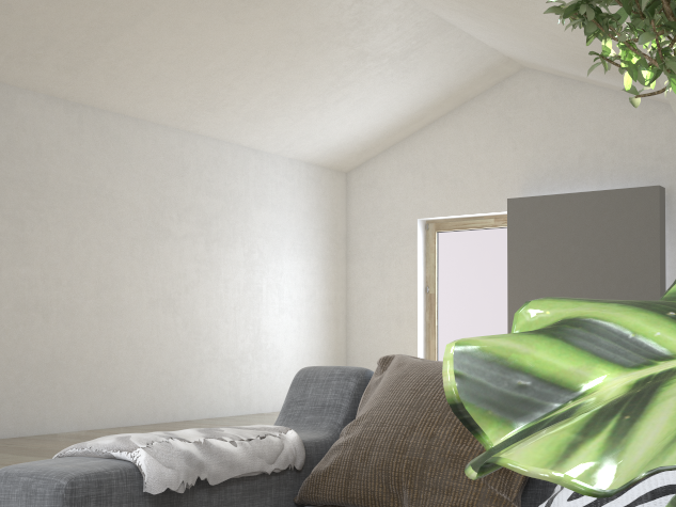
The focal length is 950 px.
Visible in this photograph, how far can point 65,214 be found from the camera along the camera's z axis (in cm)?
813

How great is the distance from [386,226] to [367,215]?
0.30 metres

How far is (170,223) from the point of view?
29.8 ft

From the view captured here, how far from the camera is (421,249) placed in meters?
10.9

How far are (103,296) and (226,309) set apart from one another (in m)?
1.56

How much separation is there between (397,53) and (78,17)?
309 centimetres

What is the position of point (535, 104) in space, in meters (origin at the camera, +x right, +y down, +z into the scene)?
(2.10, -1.59, 10.07)

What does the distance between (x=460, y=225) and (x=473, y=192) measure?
1.50 ft

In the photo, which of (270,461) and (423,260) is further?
(423,260)

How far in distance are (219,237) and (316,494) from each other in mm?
7829

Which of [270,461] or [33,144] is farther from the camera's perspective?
[33,144]

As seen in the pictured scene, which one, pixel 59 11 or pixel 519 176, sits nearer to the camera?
pixel 59 11

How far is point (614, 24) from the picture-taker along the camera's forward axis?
2.52 m

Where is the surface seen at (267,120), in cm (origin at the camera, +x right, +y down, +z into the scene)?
(-69, -131, 960)

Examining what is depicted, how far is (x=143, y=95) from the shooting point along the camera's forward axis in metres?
8.50

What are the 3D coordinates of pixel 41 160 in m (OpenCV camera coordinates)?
(-2.39, -0.74, 7.98)

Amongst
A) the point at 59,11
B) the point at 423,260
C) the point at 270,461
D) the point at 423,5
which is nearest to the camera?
the point at 270,461

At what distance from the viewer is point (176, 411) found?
8.99 metres

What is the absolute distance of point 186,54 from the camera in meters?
8.10

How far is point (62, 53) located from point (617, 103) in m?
5.30

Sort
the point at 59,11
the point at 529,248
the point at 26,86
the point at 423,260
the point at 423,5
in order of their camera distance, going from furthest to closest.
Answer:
the point at 423,260, the point at 529,248, the point at 423,5, the point at 26,86, the point at 59,11

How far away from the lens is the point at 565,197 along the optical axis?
372 inches

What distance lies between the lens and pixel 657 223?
8.86 m
